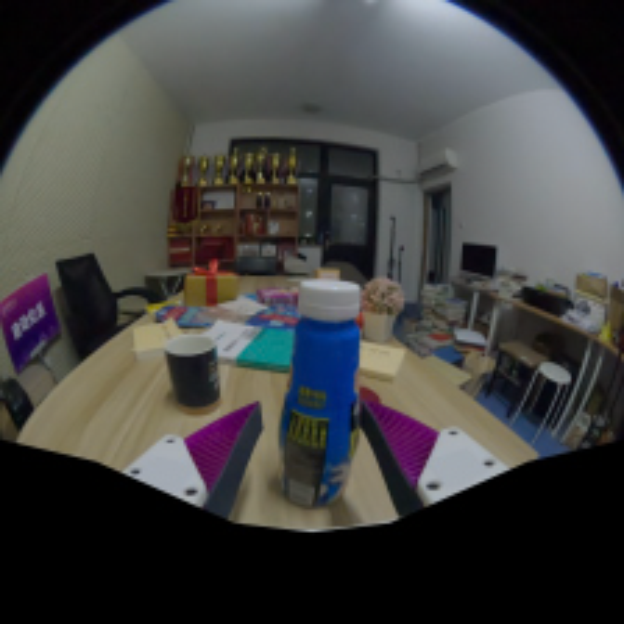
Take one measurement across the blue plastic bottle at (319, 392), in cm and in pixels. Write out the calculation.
Real size ≈ 4.8 cm
Edge pixels: (288, 392), (358, 393)
Size in the image = √((358 − 288)² + (393 − 392)²) = 70 px
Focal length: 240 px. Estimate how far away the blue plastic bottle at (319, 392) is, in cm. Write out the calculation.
Distance from the camera = focal length × real size ÷ size in the image = 240 × 4.8 ÷ 70 = 16.5 cm
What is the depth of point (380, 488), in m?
0.21
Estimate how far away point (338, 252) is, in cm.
363.2
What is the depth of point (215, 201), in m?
2.95
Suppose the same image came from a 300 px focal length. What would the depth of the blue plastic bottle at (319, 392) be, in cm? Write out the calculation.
Distance from the camera = focal length × real size ÷ size in the image = 300 × 4.8 ÷ 70 = 20.6 cm
